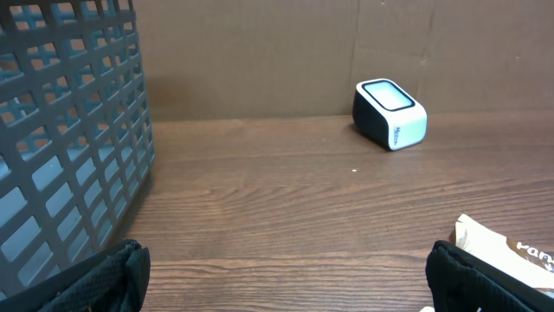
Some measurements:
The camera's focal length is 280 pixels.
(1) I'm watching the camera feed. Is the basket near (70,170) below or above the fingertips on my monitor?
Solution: Above.
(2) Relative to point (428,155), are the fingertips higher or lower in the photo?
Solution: Lower.
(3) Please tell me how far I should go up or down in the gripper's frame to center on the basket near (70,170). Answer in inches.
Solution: 1.1 inches down.
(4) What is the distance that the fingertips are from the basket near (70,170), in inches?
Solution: ~7.5 inches.
